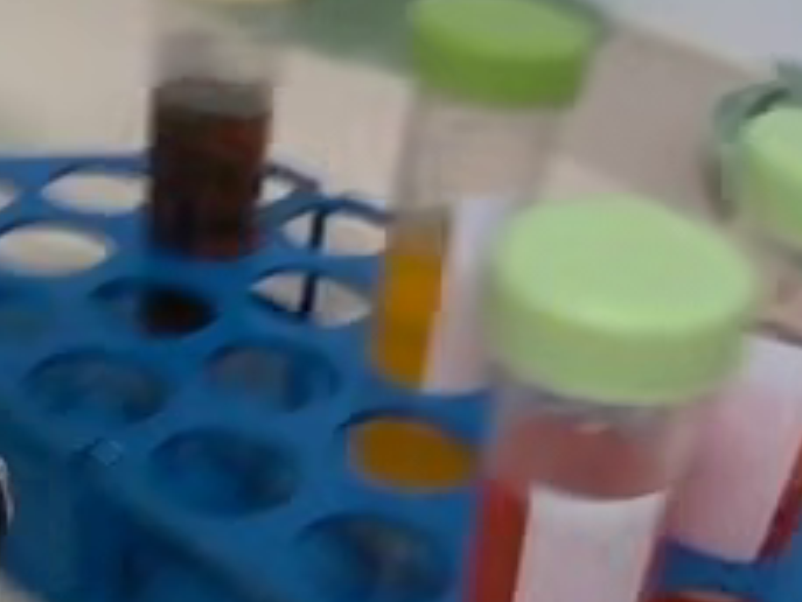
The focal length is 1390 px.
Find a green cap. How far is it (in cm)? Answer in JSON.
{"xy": [621, 302], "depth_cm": 16.8}
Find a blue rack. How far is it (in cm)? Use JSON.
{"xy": [169, 407], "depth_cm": 26.4}
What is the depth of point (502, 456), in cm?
18.7
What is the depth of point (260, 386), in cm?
29.1
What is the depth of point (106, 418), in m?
0.27
